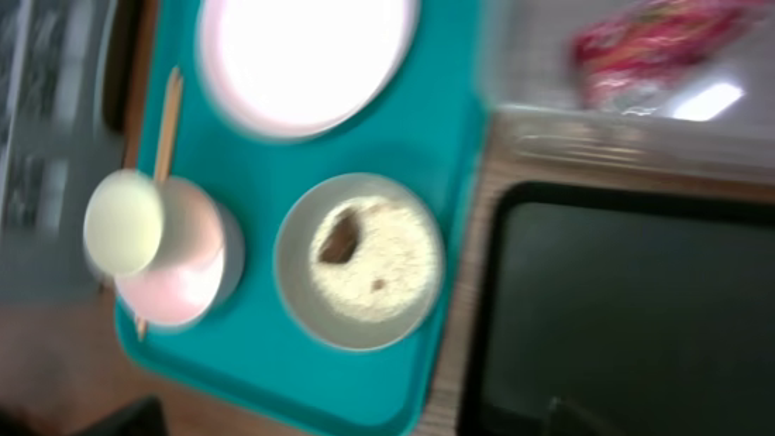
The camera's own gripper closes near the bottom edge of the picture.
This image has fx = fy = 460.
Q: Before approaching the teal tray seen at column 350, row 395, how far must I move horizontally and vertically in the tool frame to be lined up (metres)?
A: 0.005 meters left, then 0.185 meters down
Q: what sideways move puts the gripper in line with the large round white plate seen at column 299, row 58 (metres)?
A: 0.047 meters left
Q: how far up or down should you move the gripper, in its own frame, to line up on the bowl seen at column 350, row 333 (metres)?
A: 0.124 meters down
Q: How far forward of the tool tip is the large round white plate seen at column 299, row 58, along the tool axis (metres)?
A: around 0.331 meters
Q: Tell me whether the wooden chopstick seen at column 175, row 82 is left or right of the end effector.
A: left
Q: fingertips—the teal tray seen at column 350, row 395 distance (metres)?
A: around 0.282 meters
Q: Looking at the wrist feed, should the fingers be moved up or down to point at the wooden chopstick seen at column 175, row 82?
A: up
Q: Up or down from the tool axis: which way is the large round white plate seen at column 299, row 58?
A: up
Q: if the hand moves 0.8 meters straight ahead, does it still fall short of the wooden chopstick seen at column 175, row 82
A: no
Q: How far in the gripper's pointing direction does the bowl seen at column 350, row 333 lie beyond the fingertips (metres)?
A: around 0.212 meters
